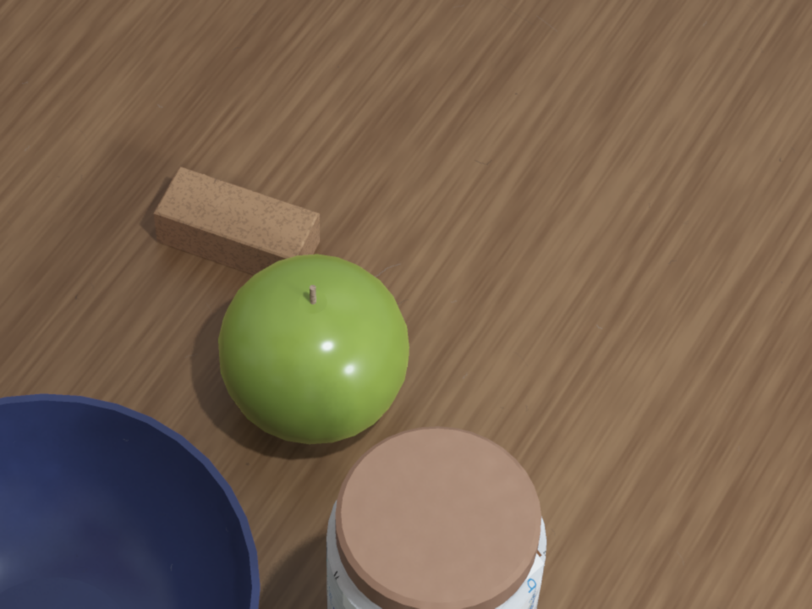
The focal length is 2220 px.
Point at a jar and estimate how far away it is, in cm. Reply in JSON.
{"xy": [436, 527], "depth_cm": 76.5}
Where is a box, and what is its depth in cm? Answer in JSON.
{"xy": [233, 223], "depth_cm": 94.9}
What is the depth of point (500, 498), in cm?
77.2
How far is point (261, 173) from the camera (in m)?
0.992
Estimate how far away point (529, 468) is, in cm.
91.5
